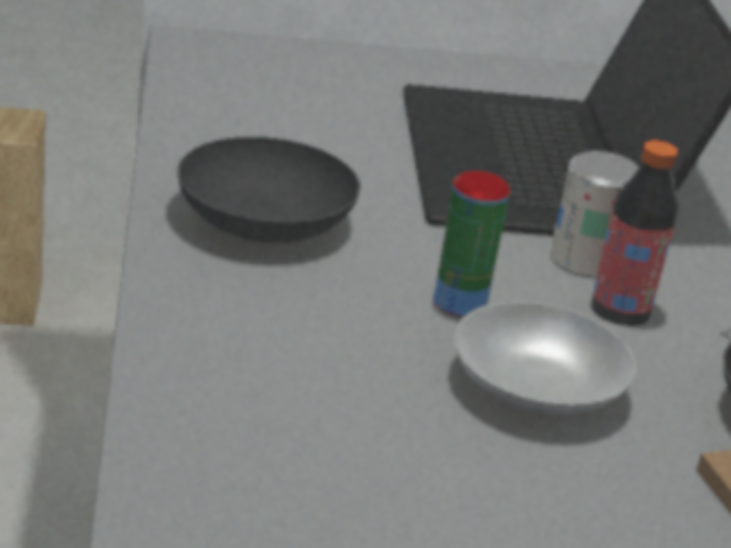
What's the distance from my viewpoint to the bowl near <267, 188>? Answer: 5.3 ft
Identify the one closer to the camera: the surface at <292, 298> or the surface at <438, 186>. Answer: The surface at <292, 298>
Can you measure the bowl near <267, 188> to the can near <470, 242>? Answer: 1.0 ft
distance camera the can near <470, 242> Answer: 4.6 ft
The surface at <359, 264> is how far from the camera? Answer: 4.9 ft
please estimate depth for the surface at <247, 156> Answer: 5.3 ft
what is distance of the surface at <278, 84> to the camera Answer: 6.1 ft
Find the distance between the surface at <693, 210> and the camera. Answer: 5.6 ft
